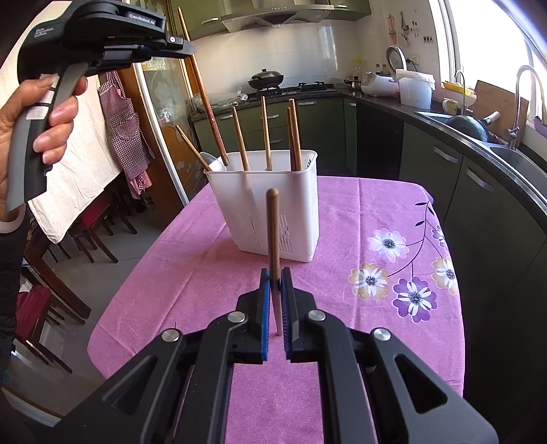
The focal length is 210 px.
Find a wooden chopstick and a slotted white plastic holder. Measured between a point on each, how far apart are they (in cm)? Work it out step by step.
Wooden chopstick: pixel (196, 153), depth ≈ 25.1 cm
Slotted white plastic holder: pixel (240, 191), depth ≈ 26.4 cm
Offset in the image plane ≈ 7.7 cm
Depth offset = 26.4 - 25.1 = 1.3 cm
Straight-line distance = sqrt(offset in the image plane^2 + depth offset^2) = sqrt(7.7^2 + 1.3^2) = 7.8 cm
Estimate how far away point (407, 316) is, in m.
0.216
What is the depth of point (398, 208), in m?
0.374
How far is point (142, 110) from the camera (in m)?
0.960
